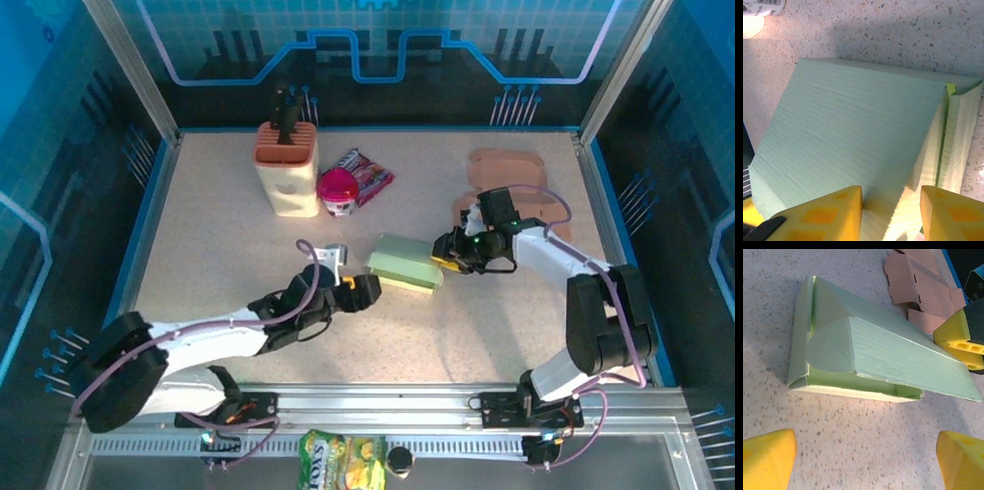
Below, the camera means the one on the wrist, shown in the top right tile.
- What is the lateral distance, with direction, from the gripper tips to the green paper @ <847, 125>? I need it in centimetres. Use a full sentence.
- The horizontal offset in the image from the tool tip to the green paper @ <847, 125> is 2.5 centimetres left.
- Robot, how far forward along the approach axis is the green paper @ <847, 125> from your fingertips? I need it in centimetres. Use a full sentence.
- Looking down the gripper's axis, the fingertips are behind the green paper @ <847, 125> by 3.5 centimetres.
